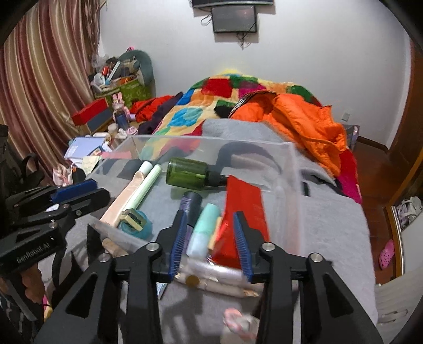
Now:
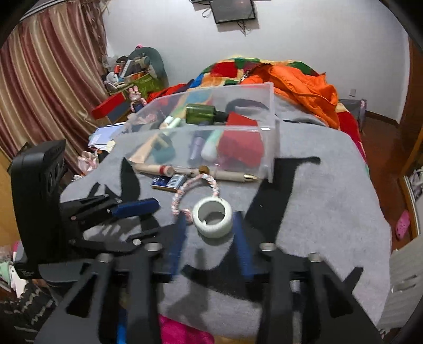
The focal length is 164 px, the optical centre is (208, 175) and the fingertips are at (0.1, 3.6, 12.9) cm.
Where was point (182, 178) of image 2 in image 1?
[160, 288]
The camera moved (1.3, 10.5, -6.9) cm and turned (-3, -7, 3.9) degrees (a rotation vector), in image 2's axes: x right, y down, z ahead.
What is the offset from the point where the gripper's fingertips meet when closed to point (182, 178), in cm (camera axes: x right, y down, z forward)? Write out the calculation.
Match in image 1: (160, 288)
Lens distortion: too large to triangulate
Depth ≈ 22.0 cm
Right of the camera = (x − centre x) × depth / focal length = (182 − 208) × 22.0 / 164 = -3.5 cm
Down from the camera = (y − centre y) × depth / focal length = (178 − 175) × 22.0 / 164 = 0.4 cm
From the fingertips = (right, down, depth) − fingertips = (-3.5, 0.4, 22.0) − (0.1, 3.6, 12.9) = (-3.6, -3.2, 9.1) cm
Is that point where the fingertips would close? no
